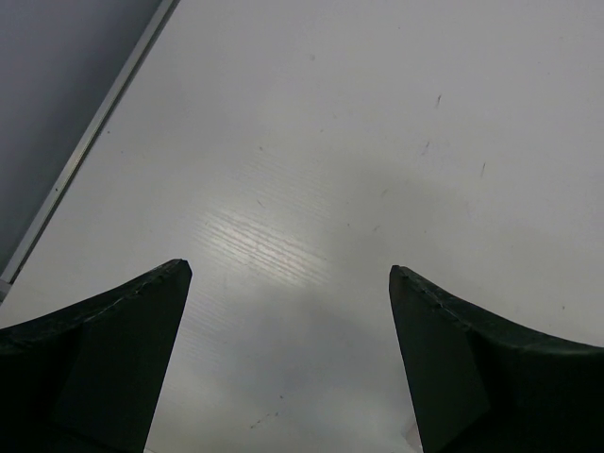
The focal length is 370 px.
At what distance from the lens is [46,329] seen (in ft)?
0.25

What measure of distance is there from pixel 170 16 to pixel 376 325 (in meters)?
0.39

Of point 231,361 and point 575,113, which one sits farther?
point 575,113

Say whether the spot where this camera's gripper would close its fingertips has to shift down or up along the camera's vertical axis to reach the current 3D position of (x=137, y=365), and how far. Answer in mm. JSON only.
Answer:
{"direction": "down", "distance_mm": 22}

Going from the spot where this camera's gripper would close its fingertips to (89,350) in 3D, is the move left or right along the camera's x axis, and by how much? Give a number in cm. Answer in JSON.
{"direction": "left", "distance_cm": 4.1}

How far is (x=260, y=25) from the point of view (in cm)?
39.5

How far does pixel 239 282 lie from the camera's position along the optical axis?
0.35m

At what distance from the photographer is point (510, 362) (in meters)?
0.06

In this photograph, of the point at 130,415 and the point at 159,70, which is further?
the point at 159,70

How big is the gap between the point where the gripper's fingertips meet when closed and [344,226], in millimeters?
225

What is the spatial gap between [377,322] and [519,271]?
0.15 m

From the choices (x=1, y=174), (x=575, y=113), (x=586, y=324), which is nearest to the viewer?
(x=1, y=174)

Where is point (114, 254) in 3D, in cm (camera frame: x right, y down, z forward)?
(-17.8, 2.3, 35.0)

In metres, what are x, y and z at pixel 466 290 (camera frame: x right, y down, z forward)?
(0.163, 0.060, 0.366)

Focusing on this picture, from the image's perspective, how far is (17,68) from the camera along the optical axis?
30.8 centimetres

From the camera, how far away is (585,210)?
1.265 ft

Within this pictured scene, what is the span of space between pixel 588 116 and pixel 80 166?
539 millimetres

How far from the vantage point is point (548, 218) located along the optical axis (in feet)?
1.25

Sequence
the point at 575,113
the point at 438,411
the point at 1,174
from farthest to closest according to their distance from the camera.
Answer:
1. the point at 575,113
2. the point at 1,174
3. the point at 438,411

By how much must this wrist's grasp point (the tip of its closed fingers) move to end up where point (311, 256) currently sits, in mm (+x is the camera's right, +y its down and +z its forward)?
(16, 9, 212)

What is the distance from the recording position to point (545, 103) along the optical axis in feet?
1.32

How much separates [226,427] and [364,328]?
6.09 inches

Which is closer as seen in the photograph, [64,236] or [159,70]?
[64,236]

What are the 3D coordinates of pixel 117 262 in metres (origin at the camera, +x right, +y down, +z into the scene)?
(-0.175, 0.031, 0.349)

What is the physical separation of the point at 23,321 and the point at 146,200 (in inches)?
6.12

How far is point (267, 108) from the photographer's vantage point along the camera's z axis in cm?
38.2

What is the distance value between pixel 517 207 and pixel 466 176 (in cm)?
6.1
